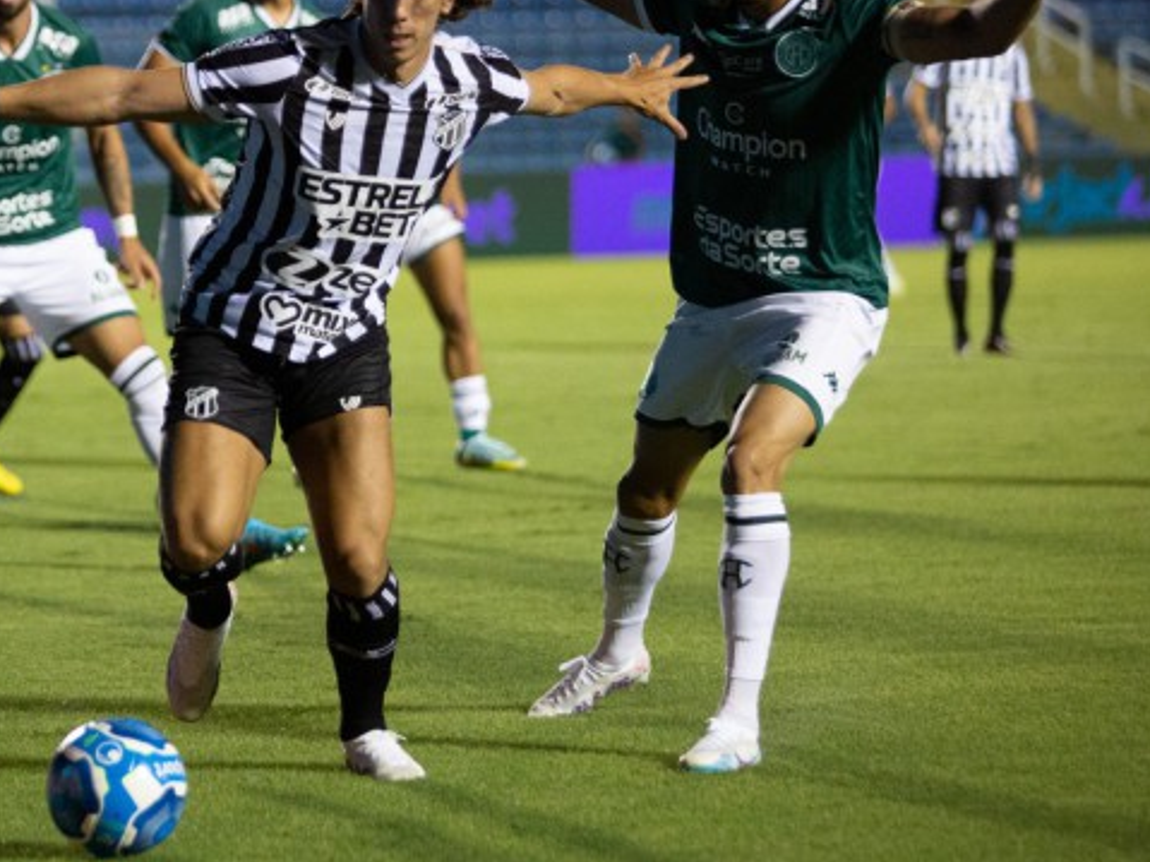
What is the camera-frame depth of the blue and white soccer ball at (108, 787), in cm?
1003.1
